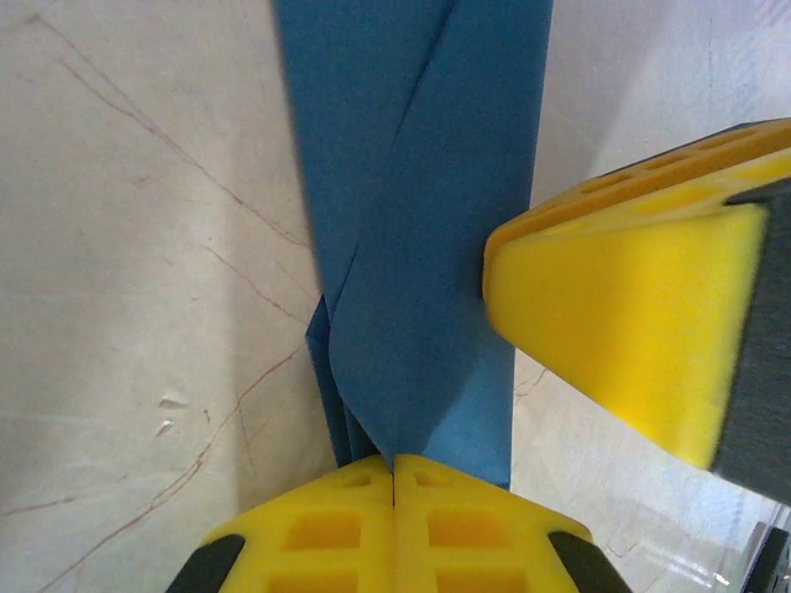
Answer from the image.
[request] How far does the TCP still need to travel forward to reach the level of the blue paper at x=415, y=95 (centimeters)?
[reply] 2.7 centimetres ahead.
[request] How far left/right must the TCP travel to sit in line with the blue paper (centimeters)?
[reply] 0.4 centimetres to the right, roughly.
